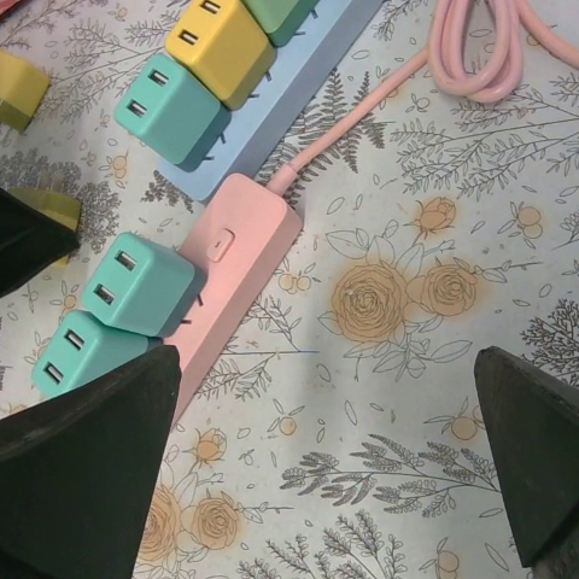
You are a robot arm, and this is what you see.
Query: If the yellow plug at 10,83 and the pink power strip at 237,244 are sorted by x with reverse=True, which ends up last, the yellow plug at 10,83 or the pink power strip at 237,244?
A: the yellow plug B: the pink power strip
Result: A
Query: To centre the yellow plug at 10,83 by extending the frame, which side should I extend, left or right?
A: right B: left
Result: B
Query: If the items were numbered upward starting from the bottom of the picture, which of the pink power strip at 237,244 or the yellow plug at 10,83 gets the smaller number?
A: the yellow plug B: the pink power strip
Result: B
